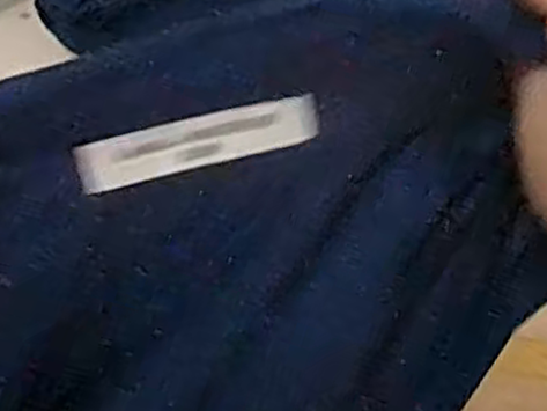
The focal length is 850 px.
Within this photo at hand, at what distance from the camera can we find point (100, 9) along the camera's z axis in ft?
2.090

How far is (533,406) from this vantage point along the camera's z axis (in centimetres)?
46.2

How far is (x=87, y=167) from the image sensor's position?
10.17 inches

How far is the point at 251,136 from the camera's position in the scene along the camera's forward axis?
26.8 centimetres

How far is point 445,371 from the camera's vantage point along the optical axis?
33.5 centimetres

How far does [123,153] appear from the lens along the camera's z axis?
0.853ft
